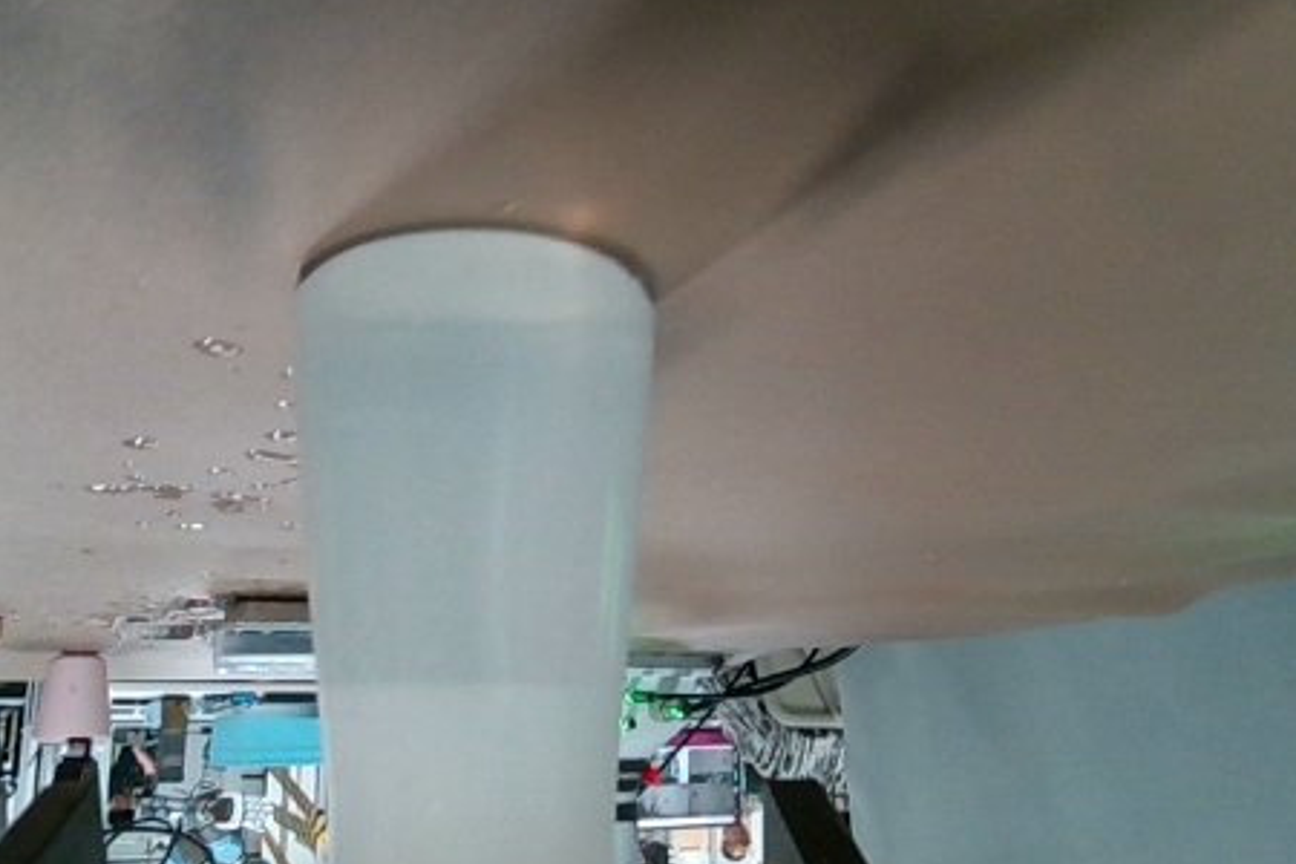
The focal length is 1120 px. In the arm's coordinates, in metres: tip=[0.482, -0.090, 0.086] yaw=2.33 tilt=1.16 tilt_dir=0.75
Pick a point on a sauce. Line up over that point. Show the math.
Sauce: at (470, 557)
Spot straight below the gripper: (447, 329)
Gap right in the picture ≈ 0.004 m
Gap up in the picture ≈ -0.008 m
Picture right, in the arm's axes = (cos(yaw), sin(yaw)) = (cos(2.33), sin(2.33)) = (-0.688, 0.725)
Picture up, in the arm's axes = (-sin(yaw), cos(yaw)) = (-0.725, -0.688)
Move = gap right × picture right + gap up × picture up = 0.004 × (-0.688, 0.725) + (-0.008) × (-0.725, -0.688) = (0.003, 0.008) m
Target = tip + move = (0.482, -0.090) + (0.003, 0.008) = (0.485, -0.082) m
Length of the move = √(0.003² + 0.008²) = 0.009 m
Lined up before moving (within 0.02 m)? 0.009 < 0.02, so yes
